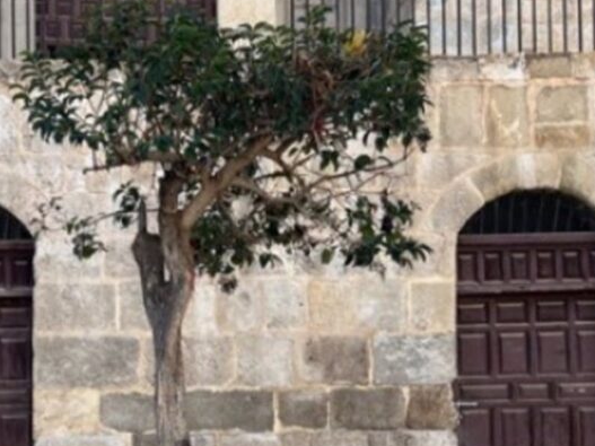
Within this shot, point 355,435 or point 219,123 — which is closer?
point 219,123

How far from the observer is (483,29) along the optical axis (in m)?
13.5

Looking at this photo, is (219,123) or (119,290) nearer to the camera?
(219,123)

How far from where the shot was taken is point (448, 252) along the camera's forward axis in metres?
10.5

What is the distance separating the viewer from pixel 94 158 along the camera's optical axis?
10.1 metres

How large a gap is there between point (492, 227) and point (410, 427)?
1.62 metres

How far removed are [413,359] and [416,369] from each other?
0.07 meters

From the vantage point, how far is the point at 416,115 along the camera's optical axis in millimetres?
6914

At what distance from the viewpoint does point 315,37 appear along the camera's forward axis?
6.82 meters

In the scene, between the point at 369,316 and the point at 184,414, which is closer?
the point at 184,414

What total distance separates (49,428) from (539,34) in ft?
20.4

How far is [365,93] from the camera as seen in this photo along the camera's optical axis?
669cm

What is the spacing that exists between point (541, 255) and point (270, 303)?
2.02 metres

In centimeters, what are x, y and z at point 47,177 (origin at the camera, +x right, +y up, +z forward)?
(-179, 33, 1045)

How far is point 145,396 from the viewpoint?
10.3 m

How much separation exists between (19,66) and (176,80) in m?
4.16

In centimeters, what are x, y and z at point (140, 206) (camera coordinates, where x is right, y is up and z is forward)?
(-76, 8, 703)

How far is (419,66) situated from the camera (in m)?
6.88

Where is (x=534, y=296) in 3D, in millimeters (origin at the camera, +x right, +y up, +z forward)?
(1729, -537, 10743)

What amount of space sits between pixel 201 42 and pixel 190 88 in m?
0.21

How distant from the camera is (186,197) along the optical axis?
24.0 ft
